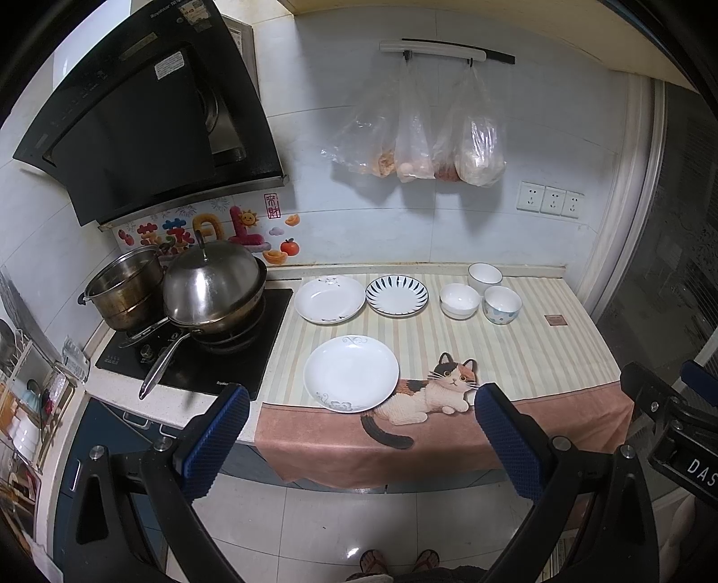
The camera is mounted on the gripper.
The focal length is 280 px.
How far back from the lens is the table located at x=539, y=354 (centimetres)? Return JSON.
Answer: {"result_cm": 60.6}
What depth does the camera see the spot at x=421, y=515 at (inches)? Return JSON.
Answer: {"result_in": 36.1}
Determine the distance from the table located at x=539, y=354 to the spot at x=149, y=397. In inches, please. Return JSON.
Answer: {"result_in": 41.1}
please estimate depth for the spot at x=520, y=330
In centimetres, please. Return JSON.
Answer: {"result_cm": 67.5}
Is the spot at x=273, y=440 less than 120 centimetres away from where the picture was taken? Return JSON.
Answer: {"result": true}
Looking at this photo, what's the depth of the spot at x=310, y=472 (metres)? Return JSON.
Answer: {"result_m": 0.548}
